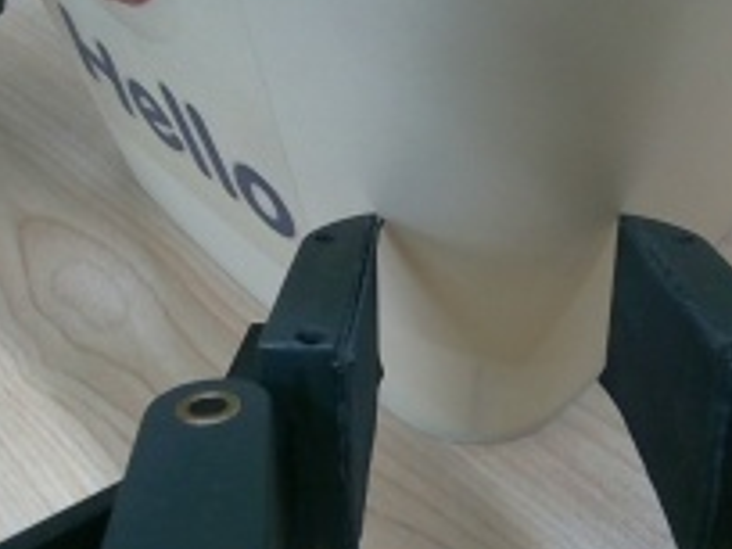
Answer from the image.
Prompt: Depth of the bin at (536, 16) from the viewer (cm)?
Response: Approximately 9.1 cm.

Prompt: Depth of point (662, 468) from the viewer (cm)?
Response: Approximately 8.4 cm.

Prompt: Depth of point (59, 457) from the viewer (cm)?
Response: Approximately 16.6 cm.

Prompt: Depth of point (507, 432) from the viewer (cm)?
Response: Approximately 15.7 cm.

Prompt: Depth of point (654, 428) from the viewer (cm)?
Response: Approximately 8.5 cm.

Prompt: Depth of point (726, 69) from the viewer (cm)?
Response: Approximately 11.2 cm.

